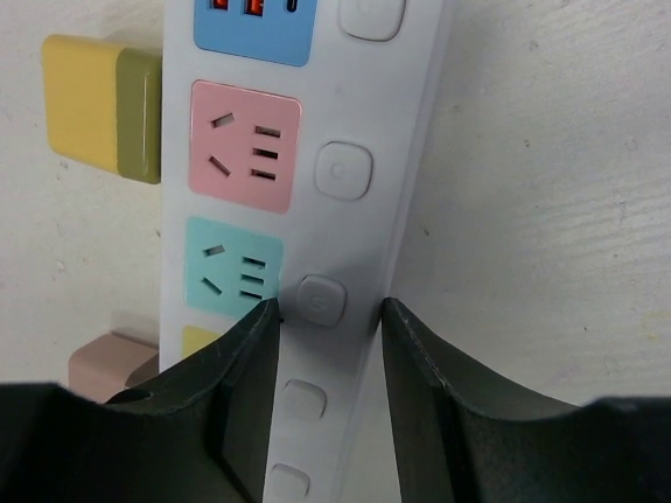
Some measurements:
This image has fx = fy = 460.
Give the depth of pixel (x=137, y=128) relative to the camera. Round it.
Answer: 14 centimetres
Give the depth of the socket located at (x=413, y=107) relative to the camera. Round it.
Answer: 12 centimetres
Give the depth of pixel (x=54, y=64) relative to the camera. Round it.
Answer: 14 centimetres
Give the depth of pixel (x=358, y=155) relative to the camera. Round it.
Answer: 12 centimetres
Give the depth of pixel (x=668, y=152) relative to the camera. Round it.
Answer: 13 centimetres
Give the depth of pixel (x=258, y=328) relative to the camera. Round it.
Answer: 11 centimetres
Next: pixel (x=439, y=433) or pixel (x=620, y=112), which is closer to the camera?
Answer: pixel (x=439, y=433)
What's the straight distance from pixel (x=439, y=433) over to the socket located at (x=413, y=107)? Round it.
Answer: 8 centimetres
